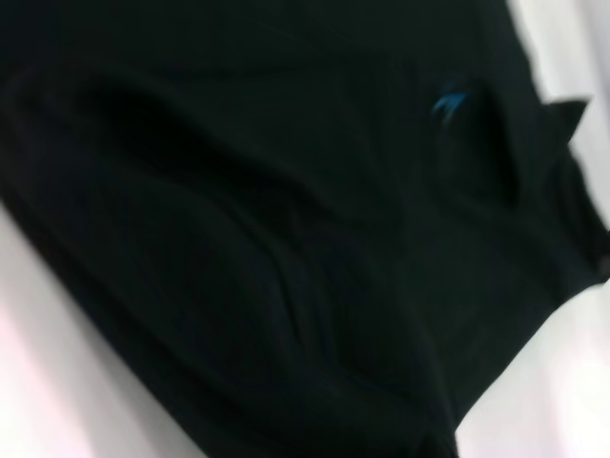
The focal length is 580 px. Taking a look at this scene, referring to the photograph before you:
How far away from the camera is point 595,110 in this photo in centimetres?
68.7

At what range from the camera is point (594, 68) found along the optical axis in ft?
2.349

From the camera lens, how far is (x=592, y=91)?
691mm

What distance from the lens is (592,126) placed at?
0.660m

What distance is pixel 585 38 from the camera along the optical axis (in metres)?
0.703

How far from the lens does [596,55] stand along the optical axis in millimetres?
740

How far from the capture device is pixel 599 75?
733mm
